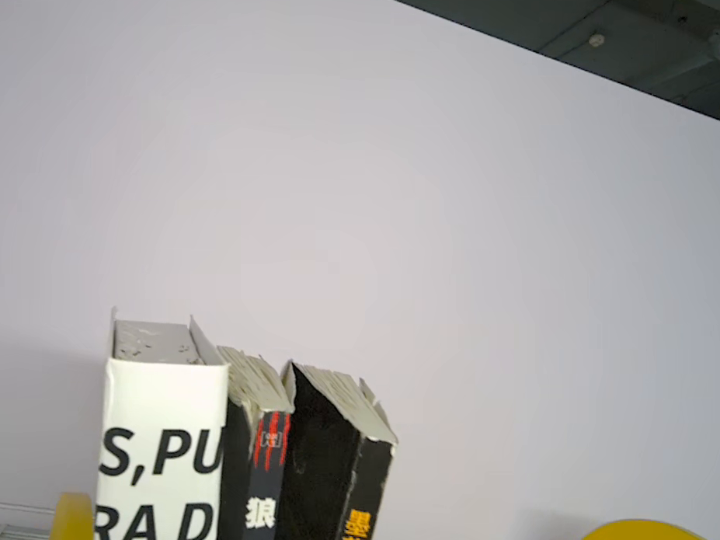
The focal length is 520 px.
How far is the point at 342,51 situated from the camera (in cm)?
53.5

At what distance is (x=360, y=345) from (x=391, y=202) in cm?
14.0

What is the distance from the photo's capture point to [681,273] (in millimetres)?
653

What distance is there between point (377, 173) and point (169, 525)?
0.427 m

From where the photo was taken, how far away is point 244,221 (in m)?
0.510

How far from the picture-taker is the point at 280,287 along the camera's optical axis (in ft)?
1.710

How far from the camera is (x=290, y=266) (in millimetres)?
524

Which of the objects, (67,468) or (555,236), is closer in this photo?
(67,468)

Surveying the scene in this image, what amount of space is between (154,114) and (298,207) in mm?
157

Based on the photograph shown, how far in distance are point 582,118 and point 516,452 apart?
346 millimetres

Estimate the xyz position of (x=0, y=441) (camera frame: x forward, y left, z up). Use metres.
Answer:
(0.444, 0.341, -0.151)

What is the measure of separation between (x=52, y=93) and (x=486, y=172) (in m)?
0.427

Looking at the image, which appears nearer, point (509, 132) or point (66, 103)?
point (66, 103)

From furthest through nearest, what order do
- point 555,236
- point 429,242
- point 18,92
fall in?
point 555,236, point 429,242, point 18,92

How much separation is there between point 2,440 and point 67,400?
0.069m

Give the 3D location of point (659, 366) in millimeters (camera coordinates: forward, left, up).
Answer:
(651, -345, -110)

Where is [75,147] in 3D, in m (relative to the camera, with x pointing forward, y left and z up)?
(0.465, 0.262, 0.104)

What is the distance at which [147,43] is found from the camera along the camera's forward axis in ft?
1.584

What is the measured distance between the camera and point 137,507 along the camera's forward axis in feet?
0.521

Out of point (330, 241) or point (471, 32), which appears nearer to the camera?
point (330, 241)

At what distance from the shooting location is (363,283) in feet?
1.792

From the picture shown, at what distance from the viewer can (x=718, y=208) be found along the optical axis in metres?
0.663

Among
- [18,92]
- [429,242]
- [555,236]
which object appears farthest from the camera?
[555,236]
